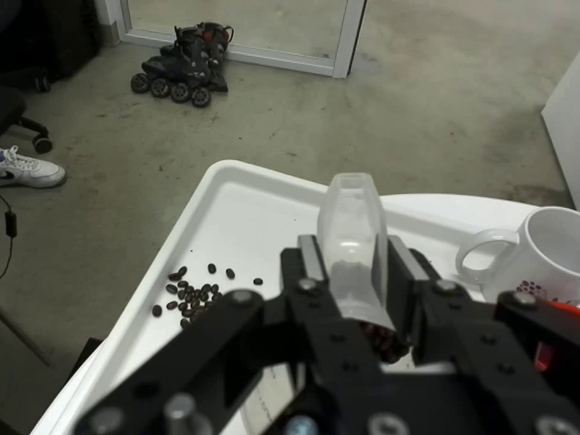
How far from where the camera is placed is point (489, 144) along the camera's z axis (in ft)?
6.457

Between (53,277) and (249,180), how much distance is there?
41.38 inches

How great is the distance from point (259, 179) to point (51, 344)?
3.178ft

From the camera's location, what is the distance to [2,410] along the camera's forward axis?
1.051 meters

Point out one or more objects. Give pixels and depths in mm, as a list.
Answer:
- jug (351, 224): 177 mm

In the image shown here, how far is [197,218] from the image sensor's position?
1.649ft

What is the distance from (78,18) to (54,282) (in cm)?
128.1

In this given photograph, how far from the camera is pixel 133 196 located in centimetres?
157.4

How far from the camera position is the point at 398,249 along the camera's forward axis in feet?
0.524

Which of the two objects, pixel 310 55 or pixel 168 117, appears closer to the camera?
pixel 168 117

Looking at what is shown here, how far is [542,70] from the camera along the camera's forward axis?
2419 mm

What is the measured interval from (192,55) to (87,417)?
2120 millimetres

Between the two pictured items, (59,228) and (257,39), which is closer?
(59,228)

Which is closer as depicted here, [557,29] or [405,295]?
[405,295]

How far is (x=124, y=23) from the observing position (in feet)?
7.275

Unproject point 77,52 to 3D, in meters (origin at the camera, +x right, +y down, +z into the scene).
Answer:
(-0.979, -0.760, 1.991)

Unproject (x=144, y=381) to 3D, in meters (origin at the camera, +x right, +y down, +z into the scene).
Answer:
(-0.029, 0.033, 0.087)

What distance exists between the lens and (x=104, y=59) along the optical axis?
83.74 inches
